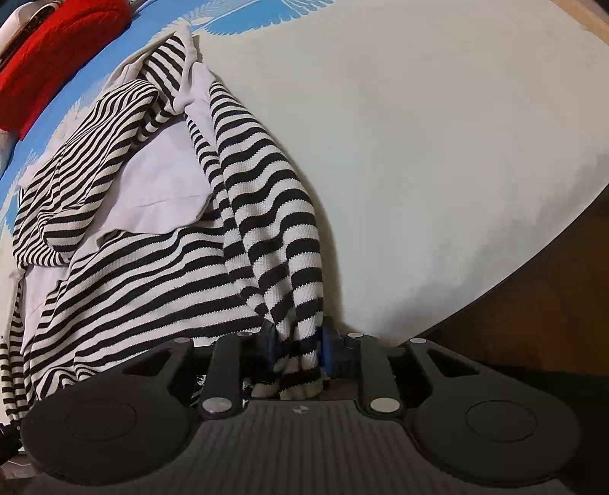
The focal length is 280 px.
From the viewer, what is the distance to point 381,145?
19.9 centimetres

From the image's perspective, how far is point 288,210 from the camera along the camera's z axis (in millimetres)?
150

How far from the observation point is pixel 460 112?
0.191m

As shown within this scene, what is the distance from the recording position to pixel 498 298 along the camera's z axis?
14.7 cm

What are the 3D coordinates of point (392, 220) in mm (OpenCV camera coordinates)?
(59, -24, 179)

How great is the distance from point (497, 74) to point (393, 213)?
0.208 metres

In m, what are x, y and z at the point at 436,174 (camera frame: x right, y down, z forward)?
(0.095, -0.059, 0.181)

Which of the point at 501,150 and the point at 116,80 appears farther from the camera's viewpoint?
the point at 116,80

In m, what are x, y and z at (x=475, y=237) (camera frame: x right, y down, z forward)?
(0.113, -0.013, 0.162)

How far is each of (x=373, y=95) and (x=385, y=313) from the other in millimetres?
184

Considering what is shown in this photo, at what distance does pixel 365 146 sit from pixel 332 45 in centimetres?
16.5

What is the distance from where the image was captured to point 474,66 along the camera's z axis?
20.3 cm

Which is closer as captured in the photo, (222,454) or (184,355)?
(222,454)

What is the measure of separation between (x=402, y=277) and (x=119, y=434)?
16.2 centimetres

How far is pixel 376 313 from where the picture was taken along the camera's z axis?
0.540 ft

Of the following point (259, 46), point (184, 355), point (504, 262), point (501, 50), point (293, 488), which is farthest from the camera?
point (259, 46)

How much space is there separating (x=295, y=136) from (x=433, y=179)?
0.377 ft

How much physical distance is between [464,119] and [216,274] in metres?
0.223

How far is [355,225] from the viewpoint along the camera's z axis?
0.185m

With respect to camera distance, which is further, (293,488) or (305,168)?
(305,168)

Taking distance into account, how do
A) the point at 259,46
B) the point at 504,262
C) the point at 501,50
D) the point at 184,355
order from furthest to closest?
1. the point at 259,46
2. the point at 501,50
3. the point at 504,262
4. the point at 184,355

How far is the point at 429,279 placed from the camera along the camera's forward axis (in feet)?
0.533

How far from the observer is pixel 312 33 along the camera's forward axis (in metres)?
0.274
